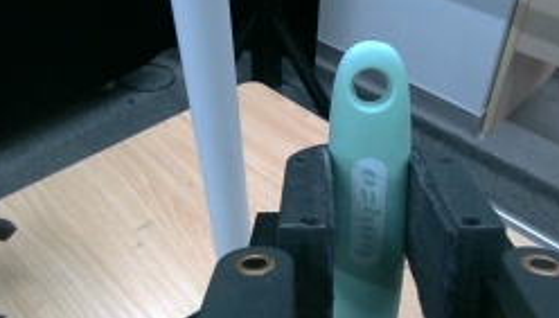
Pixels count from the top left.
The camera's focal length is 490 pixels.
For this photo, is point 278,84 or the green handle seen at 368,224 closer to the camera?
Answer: green handle seen at 368,224
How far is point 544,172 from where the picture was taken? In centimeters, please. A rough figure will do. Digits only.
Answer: 145
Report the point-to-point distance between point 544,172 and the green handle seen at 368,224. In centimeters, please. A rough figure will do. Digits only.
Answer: 156
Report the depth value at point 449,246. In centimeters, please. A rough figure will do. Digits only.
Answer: 7
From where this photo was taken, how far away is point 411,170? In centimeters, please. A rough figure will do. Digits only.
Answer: 10
